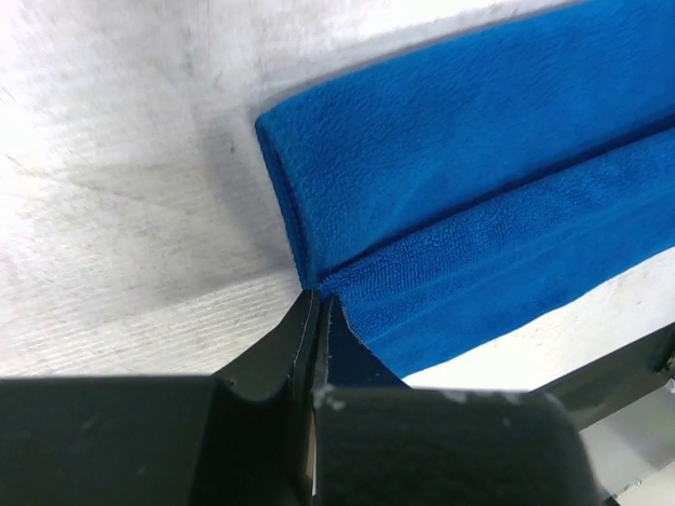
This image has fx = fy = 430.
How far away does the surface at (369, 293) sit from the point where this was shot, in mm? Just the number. 169
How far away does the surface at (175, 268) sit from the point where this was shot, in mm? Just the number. 143
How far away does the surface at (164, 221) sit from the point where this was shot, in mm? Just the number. 133
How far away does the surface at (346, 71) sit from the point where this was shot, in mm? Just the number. 131
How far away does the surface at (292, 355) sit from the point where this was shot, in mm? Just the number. 89
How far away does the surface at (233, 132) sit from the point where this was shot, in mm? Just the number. 127
